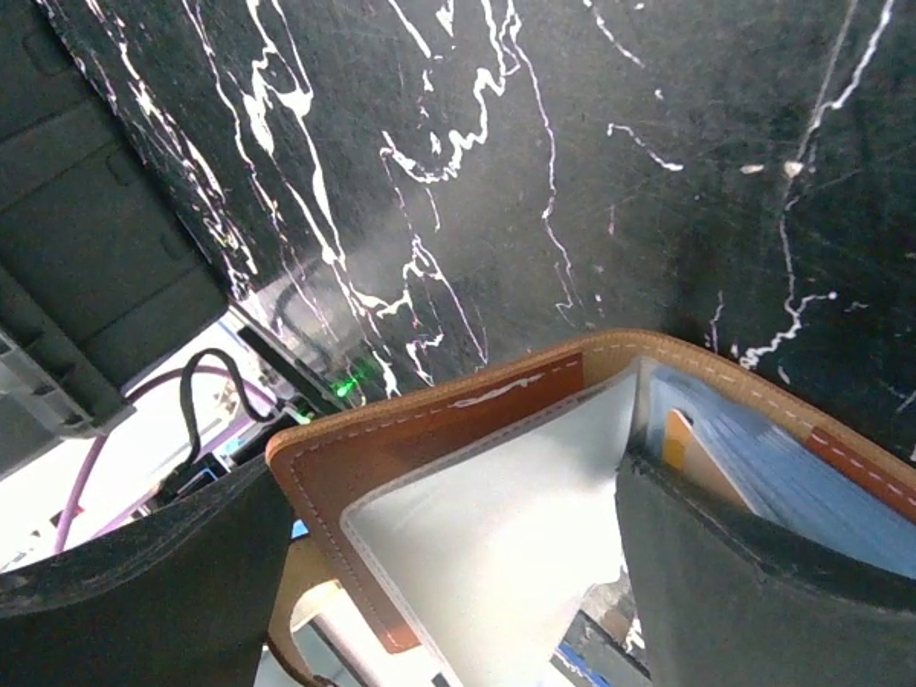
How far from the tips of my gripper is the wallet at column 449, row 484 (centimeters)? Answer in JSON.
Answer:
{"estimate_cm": 2.8}
